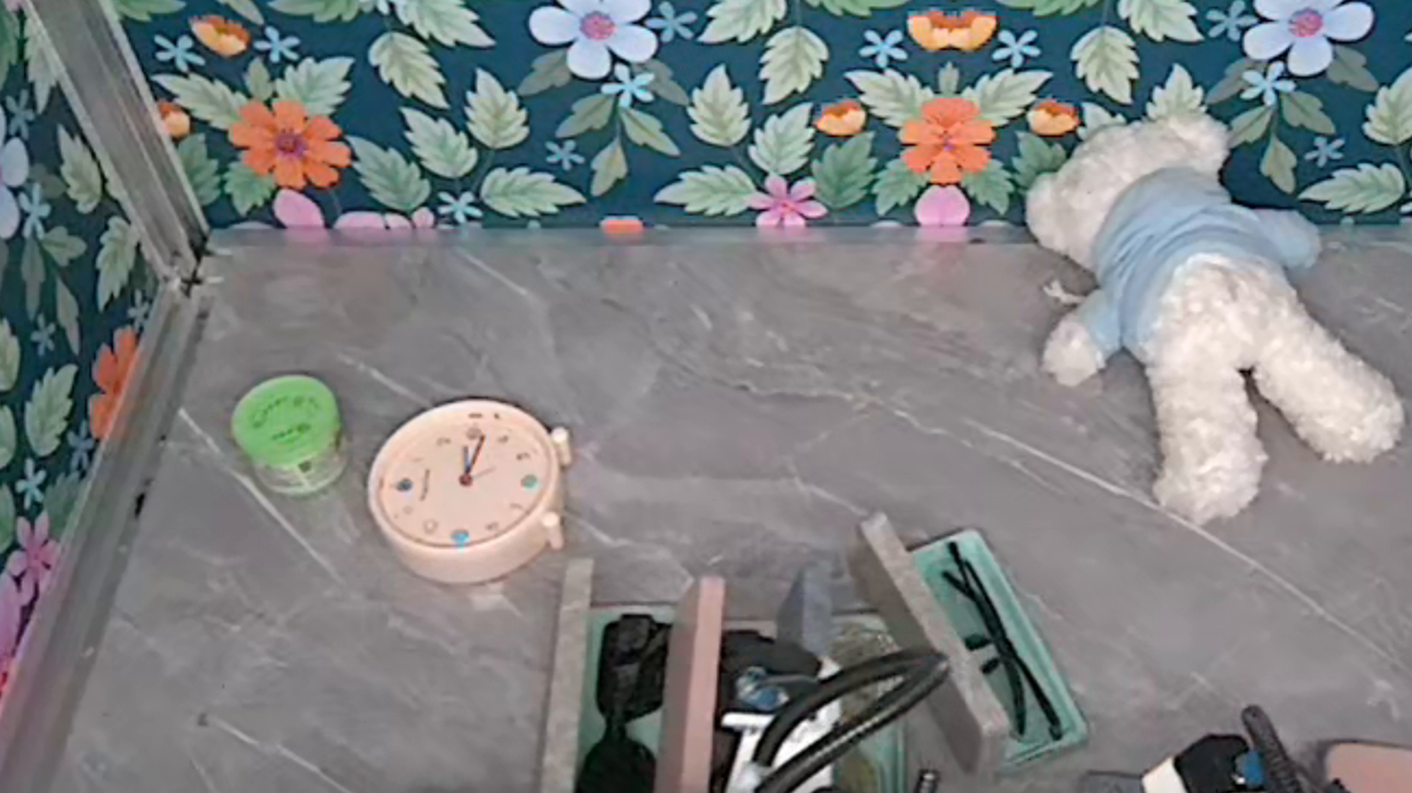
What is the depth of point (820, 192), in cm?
123.1
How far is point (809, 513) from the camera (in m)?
1.064
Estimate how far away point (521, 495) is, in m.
1.042
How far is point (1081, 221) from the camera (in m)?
1.148
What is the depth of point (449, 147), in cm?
120.1
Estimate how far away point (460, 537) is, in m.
1.019
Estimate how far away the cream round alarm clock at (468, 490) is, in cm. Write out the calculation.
True size ≈ 13.1 cm
Edges: (468, 395), (468, 584)
Size in pixels = 584 - 395 = 189 px
Focal length ≈ 1600 px
Depth = focal length · true size / size in pixels = 1600 · 13.1 / 189 = 110.9 cm
